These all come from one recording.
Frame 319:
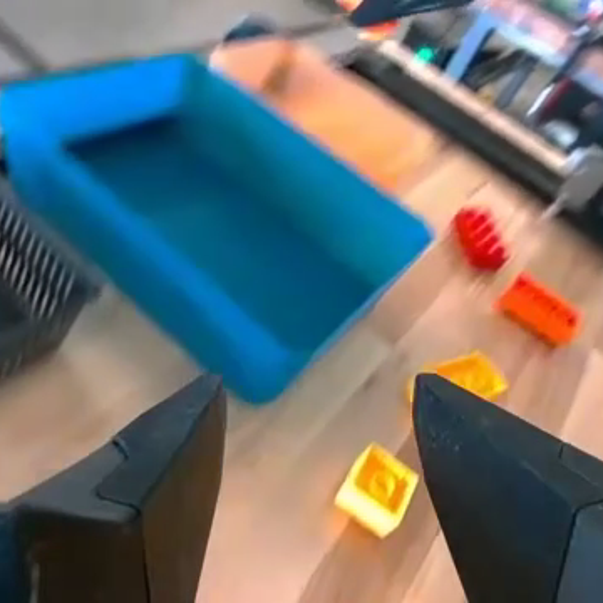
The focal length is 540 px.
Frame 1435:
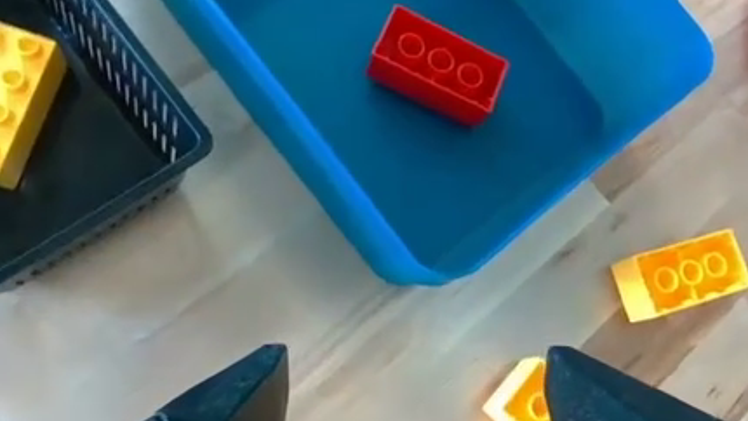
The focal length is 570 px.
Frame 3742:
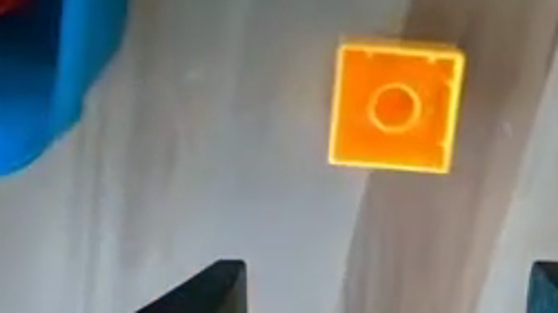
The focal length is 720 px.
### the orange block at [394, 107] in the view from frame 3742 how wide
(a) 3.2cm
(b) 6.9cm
a

